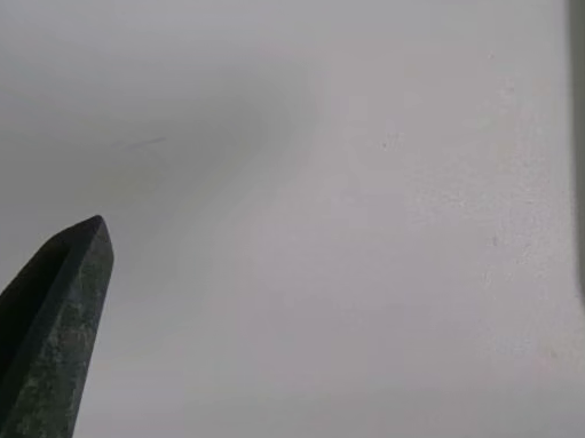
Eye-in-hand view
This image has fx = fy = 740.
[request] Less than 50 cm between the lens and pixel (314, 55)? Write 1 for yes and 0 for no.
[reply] 1
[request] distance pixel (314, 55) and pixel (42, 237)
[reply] About 10.5 cm
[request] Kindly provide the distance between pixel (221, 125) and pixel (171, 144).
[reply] About 1.7 cm
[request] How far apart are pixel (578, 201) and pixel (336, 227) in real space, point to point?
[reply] About 8.3 cm
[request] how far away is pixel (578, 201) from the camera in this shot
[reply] About 24.5 cm
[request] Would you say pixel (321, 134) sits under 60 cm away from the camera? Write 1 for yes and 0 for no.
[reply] 1
